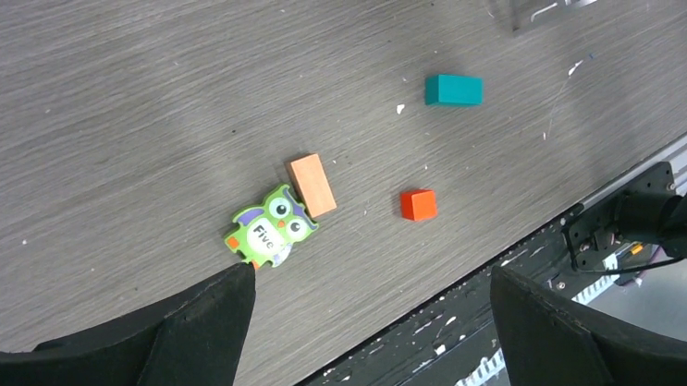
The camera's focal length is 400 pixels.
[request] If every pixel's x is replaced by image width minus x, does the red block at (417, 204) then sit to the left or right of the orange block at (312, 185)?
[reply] Left.
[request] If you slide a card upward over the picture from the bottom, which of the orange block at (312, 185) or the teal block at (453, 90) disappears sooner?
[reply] The orange block.
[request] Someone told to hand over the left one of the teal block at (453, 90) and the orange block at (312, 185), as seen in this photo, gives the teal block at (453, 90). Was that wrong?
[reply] Yes.
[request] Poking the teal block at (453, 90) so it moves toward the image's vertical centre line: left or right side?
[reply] Right.
